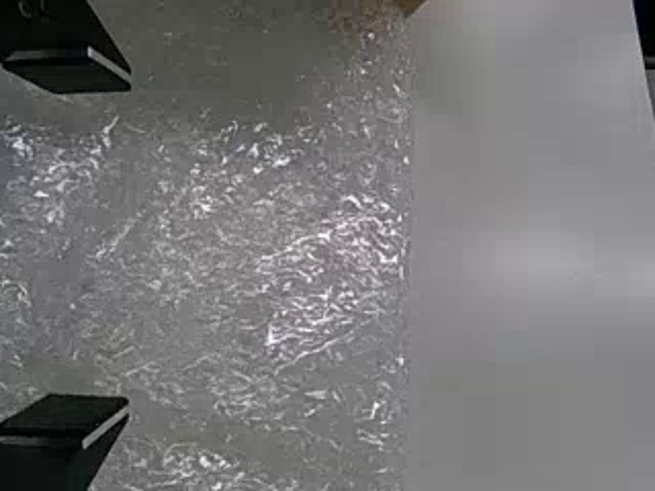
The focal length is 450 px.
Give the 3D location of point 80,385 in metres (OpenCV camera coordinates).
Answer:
(-0.080, 0.046, 0.147)

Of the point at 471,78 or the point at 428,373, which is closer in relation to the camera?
the point at 428,373

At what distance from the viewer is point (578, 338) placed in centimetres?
28.6

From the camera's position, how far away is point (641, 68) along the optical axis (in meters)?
0.427

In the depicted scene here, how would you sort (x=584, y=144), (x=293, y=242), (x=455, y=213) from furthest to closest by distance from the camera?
(x=584, y=144)
(x=455, y=213)
(x=293, y=242)

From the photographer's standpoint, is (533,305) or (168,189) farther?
(533,305)

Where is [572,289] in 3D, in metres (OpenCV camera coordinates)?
(0.164, 0.030, 0.292)

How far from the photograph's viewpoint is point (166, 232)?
168 millimetres

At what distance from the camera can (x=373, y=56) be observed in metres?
0.226

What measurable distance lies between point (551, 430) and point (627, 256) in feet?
0.542

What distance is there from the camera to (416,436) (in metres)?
0.206

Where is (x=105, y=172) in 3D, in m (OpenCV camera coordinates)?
(-0.081, -0.027, 0.164)

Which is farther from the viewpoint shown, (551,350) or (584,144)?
(584,144)

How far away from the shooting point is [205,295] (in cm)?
16.9

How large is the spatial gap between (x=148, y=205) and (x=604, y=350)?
30.2 cm

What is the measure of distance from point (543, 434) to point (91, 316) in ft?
0.794

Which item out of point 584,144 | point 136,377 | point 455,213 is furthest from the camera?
point 584,144

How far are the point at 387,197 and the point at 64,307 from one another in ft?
0.453

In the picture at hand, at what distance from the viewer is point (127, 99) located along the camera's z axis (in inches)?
6.83

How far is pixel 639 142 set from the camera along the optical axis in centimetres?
39.0

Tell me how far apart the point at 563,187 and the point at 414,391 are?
19.9cm

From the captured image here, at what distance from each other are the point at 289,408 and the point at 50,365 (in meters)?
0.083

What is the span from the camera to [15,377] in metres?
0.139
